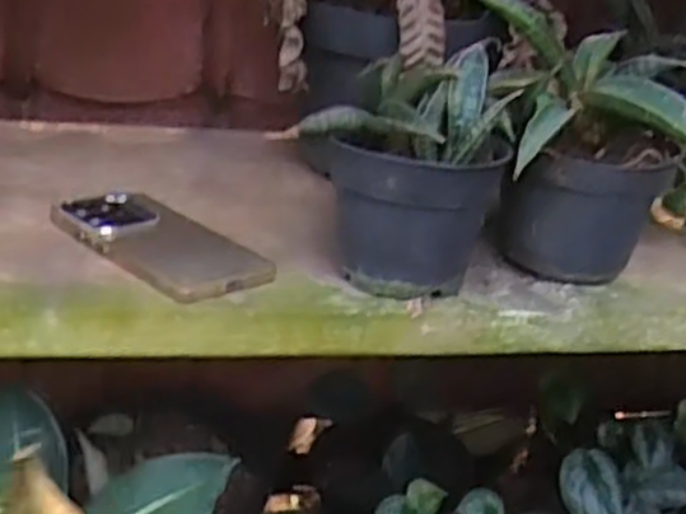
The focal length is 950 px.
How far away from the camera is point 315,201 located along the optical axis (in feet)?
2.519

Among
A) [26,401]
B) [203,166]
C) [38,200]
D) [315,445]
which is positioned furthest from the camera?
[315,445]

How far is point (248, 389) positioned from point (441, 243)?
0.423 meters

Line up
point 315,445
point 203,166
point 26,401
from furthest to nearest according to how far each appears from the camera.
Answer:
point 315,445, point 203,166, point 26,401

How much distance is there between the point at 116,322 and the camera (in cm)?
57.0

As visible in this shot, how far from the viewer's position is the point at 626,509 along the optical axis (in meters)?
0.938

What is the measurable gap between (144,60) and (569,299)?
570mm

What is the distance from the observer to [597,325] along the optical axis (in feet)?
2.105

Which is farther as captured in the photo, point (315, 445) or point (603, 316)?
point (315, 445)

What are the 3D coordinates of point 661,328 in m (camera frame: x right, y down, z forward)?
(0.222, 0.050, 0.652)

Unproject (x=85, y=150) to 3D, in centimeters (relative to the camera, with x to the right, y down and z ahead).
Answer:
(-22.0, -9.1, 82.1)

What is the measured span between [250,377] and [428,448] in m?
0.206

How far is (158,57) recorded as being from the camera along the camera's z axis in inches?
39.89

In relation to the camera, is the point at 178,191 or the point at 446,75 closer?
the point at 446,75

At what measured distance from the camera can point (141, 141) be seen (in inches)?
33.80

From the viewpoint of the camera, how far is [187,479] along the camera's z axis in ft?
1.748

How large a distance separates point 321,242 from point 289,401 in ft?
1.099

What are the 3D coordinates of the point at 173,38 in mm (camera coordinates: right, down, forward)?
(-179, -231, 1010)

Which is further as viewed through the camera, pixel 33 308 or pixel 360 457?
pixel 360 457

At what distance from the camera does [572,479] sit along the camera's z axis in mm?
928

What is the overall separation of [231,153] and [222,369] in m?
0.245

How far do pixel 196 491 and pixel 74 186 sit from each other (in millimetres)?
316

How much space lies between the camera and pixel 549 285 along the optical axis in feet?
2.182
